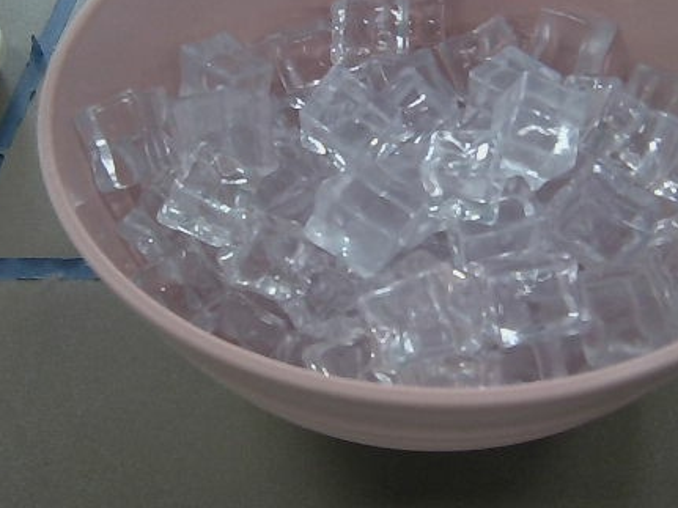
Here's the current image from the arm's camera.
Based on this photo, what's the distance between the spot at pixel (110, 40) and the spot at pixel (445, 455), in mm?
158 millimetres
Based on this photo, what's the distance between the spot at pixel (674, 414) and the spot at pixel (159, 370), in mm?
165 millimetres
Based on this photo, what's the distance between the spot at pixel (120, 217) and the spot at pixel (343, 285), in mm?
63 millimetres
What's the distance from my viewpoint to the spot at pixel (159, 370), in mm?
246 millimetres
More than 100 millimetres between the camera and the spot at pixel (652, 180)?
yes
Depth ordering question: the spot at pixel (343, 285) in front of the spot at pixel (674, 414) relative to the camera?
yes
